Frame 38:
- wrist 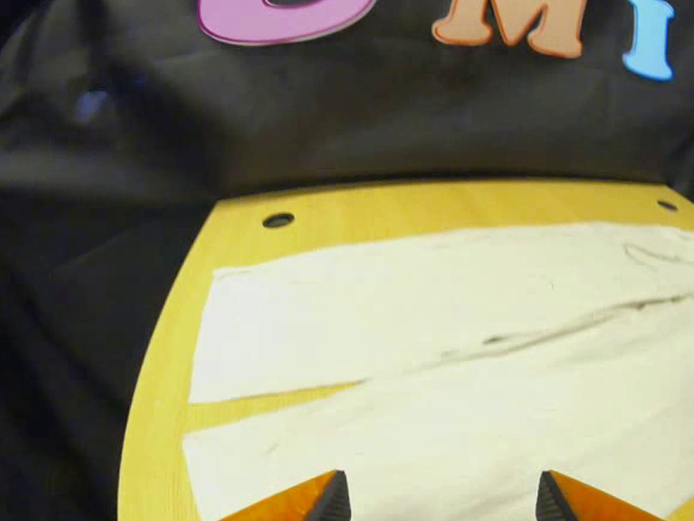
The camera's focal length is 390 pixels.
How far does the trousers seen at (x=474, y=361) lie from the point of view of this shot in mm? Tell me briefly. 292 mm.
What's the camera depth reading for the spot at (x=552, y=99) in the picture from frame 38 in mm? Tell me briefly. Looks like 525 mm.
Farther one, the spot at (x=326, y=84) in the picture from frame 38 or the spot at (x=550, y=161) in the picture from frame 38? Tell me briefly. Farther: the spot at (x=550, y=161) in the picture from frame 38
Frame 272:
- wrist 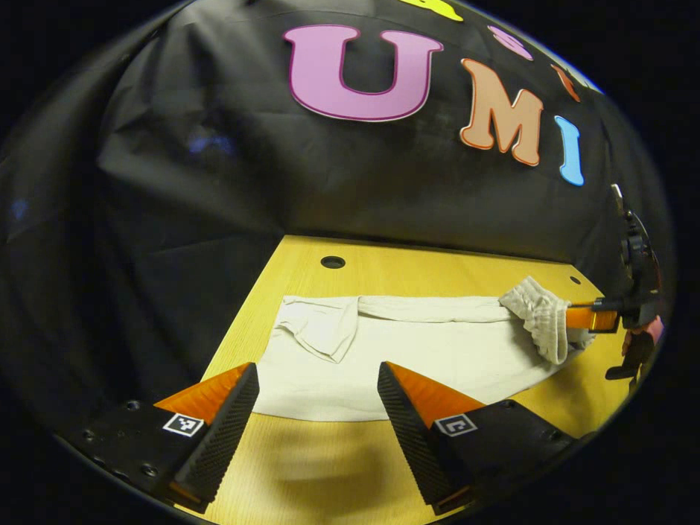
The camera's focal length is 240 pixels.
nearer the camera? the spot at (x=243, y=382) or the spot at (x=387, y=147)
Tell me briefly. Should be the spot at (x=243, y=382).
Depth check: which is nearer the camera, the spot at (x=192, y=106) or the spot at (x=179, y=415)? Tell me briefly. The closer one is the spot at (x=179, y=415).
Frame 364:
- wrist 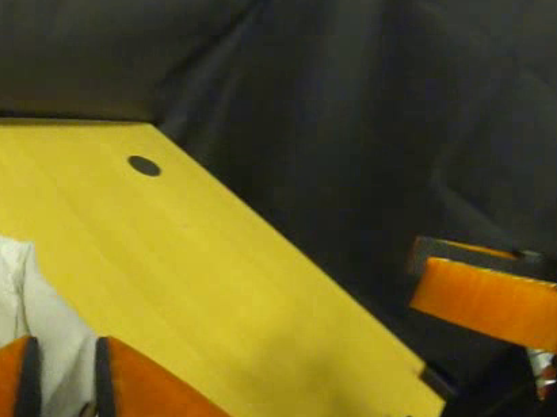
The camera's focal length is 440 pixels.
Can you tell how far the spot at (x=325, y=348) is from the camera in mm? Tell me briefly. 428 mm or so.
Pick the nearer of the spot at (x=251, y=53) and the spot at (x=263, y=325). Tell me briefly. The spot at (x=263, y=325) is closest.
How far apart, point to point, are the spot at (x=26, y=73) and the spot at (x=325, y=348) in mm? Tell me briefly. Somewhere around 495 mm.
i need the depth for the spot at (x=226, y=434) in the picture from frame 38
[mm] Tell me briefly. 263 mm.
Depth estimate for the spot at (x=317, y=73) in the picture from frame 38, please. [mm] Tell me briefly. About 503 mm from the camera.
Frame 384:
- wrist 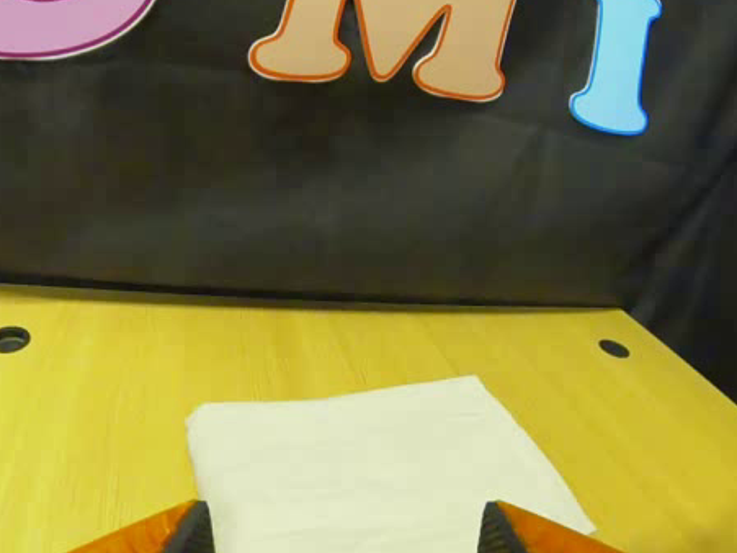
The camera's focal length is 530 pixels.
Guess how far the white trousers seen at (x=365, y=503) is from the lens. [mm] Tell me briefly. It's about 364 mm away.
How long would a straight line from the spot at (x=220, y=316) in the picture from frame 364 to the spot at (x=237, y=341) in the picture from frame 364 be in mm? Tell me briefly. Around 35 mm, point to point.
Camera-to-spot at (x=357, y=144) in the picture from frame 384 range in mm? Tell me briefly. Looks like 574 mm.
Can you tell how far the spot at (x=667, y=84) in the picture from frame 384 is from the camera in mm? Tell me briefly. Maybe 640 mm.
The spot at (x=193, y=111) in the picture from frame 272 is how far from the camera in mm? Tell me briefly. 174 mm from the camera.
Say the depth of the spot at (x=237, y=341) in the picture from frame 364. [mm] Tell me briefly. 374 mm from the camera.
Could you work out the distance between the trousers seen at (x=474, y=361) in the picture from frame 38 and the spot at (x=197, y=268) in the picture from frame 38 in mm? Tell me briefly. Somewhere around 360 mm.
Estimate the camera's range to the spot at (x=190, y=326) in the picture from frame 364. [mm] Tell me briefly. Its depth is about 362 mm.
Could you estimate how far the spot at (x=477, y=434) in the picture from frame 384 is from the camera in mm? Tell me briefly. I'd estimate 473 mm.
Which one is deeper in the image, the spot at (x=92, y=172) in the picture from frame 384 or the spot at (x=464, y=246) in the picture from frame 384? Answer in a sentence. The spot at (x=464, y=246) in the picture from frame 384 is farther.
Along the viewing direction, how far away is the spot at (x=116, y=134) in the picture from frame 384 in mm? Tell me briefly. About 486 mm from the camera.
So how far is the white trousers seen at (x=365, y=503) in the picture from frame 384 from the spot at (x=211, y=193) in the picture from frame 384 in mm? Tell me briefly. Best guess: 397 mm.
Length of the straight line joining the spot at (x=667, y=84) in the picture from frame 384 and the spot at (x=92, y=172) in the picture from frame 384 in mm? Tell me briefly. Approximately 783 mm.
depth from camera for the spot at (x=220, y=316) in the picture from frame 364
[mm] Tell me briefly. Depth: 393 mm.
